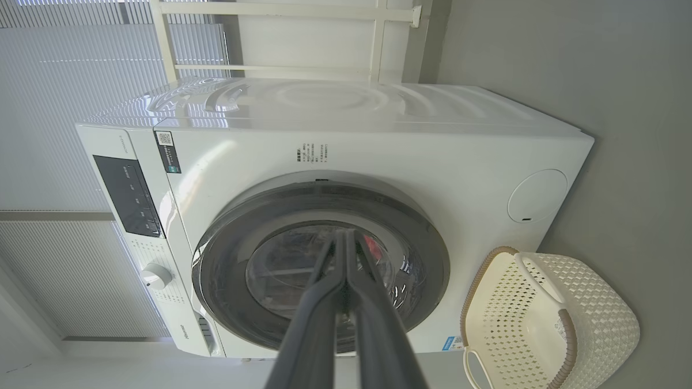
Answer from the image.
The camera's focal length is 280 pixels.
> I need to know if the point at (504, 356) is closer than 23 cm to the camera. Answer yes or no.
no
> Give me the depth of the point at (551, 189). [centimeters]
47.0 cm
> delta depth the point at (476, 316) vs the point at (490, 208)? [centimeters]
11.6 cm
> How much distance lies between the point at (504, 356) and the point at (490, 208), point to point? [centimeters]
30.1 cm
> What's the depth to the point at (336, 100)? [centimeters]
50.5 cm
> depth of the point at (303, 22)
[centimeters]
93.4 cm
